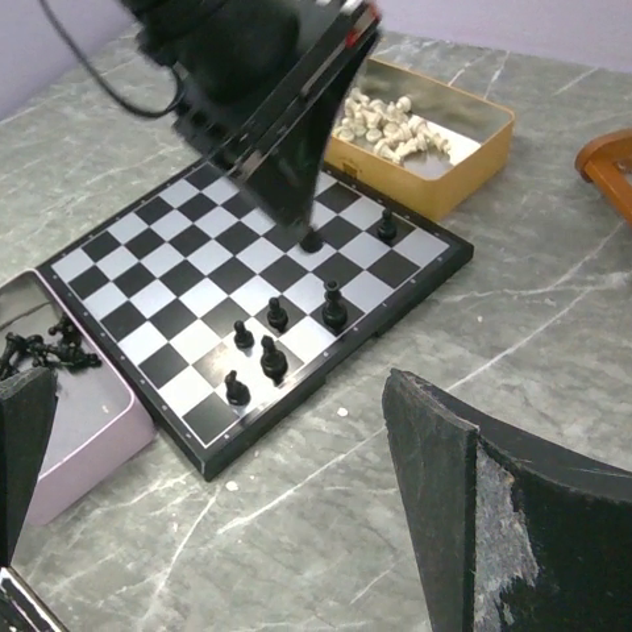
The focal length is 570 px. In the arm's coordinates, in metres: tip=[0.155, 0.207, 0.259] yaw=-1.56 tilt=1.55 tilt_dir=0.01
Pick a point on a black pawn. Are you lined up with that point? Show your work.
Black pawn: at (238, 395)
Spot straight below the gripper: (312, 604)
Offset right in the image ~ -0.040 m
Offset up in the image ~ 0.134 m
Image right, in the arm's axes = (cos(yaw), sin(yaw)) = (cos(-1.56), sin(-1.56)) = (0.011, -1.000)
Image up, in the arm's axes = (-sin(yaw), cos(yaw)) = (1.000, 0.011)
Move = offset right * image right + offset up * image up = -0.040 * (0.011, -1.000) + 0.134 * (1.000, 0.011) = (0.134, 0.041) m
Target = tip + move = (0.155, 0.207) + (0.134, 0.041) = (0.289, 0.248) m
Distance to move = sqrt(0.134**2 + 0.041**2) = 0.140 m
Lined up (within 0.02 m)? 0.140 >= 0.02, so no
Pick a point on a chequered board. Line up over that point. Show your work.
Chequered board: at (177, 270)
Spot straight below the gripper: (312, 604)
Offset right in the image ~ -0.097 m
Offset up in the image ~ 0.270 m
Image right, in the arm's axes = (cos(yaw), sin(yaw)) = (cos(-1.56), sin(-1.56)) = (0.011, -1.000)
Image up, in the arm's axes = (-sin(yaw), cos(yaw)) = (1.000, 0.011)
Move = offset right * image right + offset up * image up = -0.097 * (0.011, -1.000) + 0.270 * (1.000, 0.011) = (0.269, 0.100) m
Target = tip + move = (0.155, 0.207) + (0.269, 0.100) = (0.424, 0.307) m
Distance to move = sqrt(0.269**2 + 0.100**2) = 0.287 m
Already lined up (within 0.02 m)? 0.287 >= 0.02, so no
